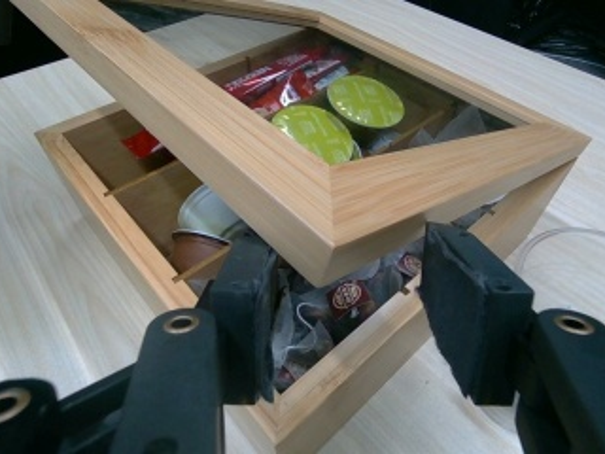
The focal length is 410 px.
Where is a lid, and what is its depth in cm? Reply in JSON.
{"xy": [363, 99], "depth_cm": 27.2}
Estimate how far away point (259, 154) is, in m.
0.10
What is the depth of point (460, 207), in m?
0.13
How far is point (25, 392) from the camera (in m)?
0.05
